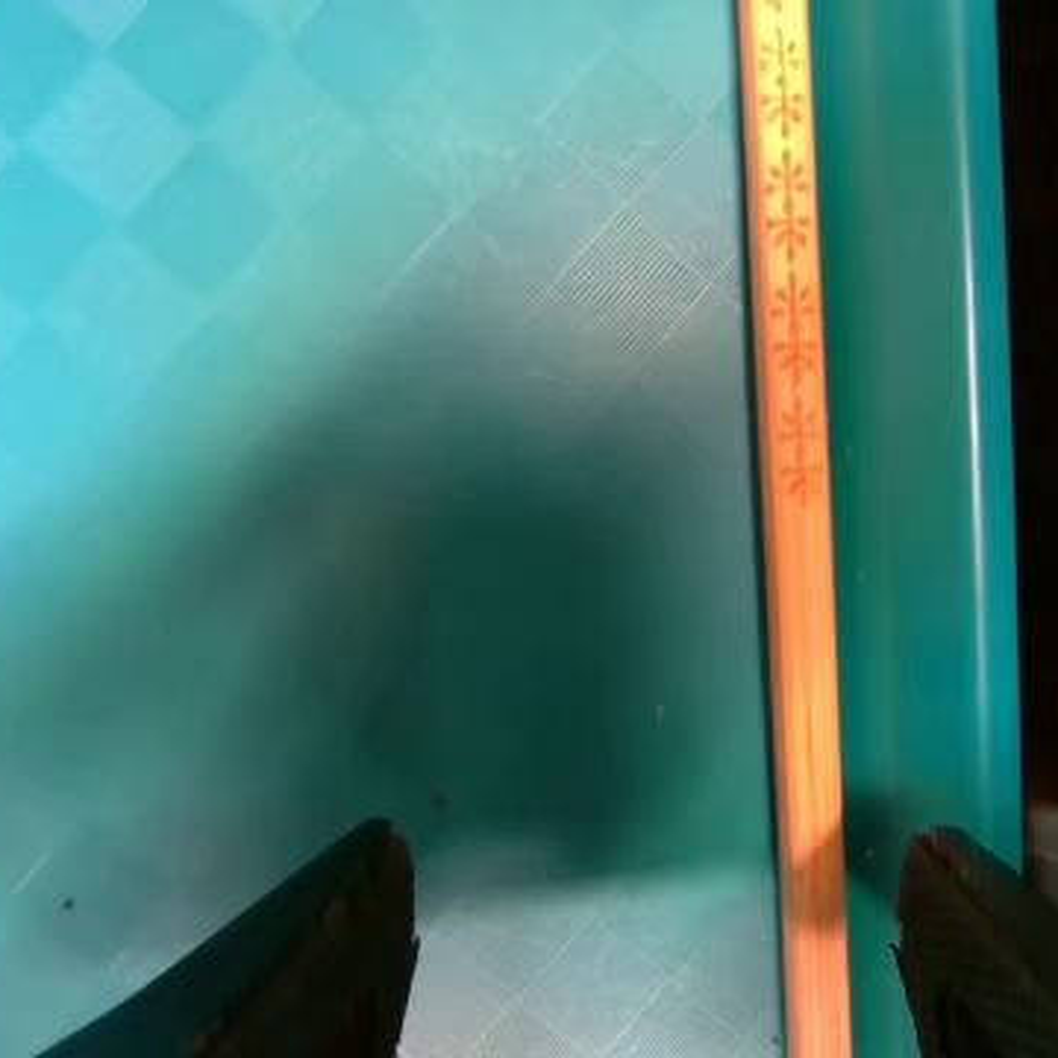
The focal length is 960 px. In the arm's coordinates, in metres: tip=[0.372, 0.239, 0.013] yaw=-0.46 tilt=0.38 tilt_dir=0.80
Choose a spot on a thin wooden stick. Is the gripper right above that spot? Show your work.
Thin wooden stick: at (777, 83)
Going straight down, the gripper lands at: (639, 822)
Gap right in the image ≈ 0.013 m
Gap up in the image ≈ 0.081 m
Image right, in the arm's axes = (cos(yaw), sin(yaw)) = (cos(-0.46), sin(-0.46)) = (0.896, -0.444)
Image up, in the arm's axes = (-sin(yaw), cos(yaw)) = (0.444, 0.896)
Move = gap right × image right + gap up × image up = 0.013 × (0.896, -0.444) + 0.081 × (0.444, 0.896) = (0.048, 0.067) m
Target = tip + move = (0.372, 0.239) + (0.048, 0.067) = (0.420, 0.306) m
Length of the move = √(0.048² + 0.067²) = 0.082 m
Lined up (within 0.02 m)? 0.082 ≥ 0.02, so no
